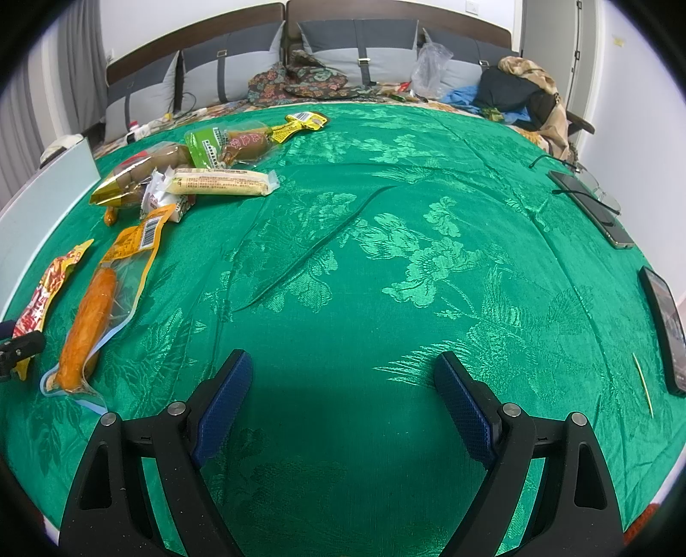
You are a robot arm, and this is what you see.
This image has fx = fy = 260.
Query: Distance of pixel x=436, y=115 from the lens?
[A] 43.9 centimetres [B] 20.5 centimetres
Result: [A] 43.9 centimetres
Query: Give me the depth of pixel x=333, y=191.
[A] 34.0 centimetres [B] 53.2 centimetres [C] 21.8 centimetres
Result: [C] 21.8 centimetres
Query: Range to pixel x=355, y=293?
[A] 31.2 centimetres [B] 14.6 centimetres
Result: [B] 14.6 centimetres
